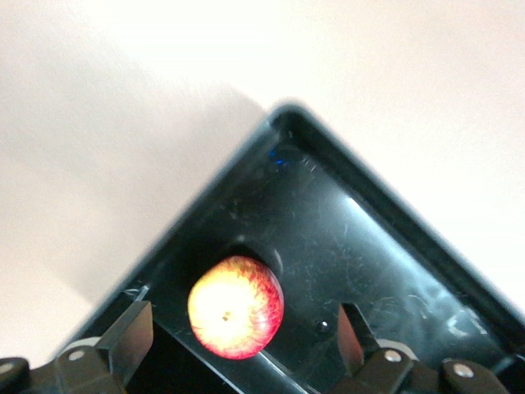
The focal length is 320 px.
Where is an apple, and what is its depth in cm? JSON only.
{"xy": [235, 306], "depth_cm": 22.4}
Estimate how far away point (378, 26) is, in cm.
26.0
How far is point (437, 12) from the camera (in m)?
0.256
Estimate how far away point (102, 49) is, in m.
0.276
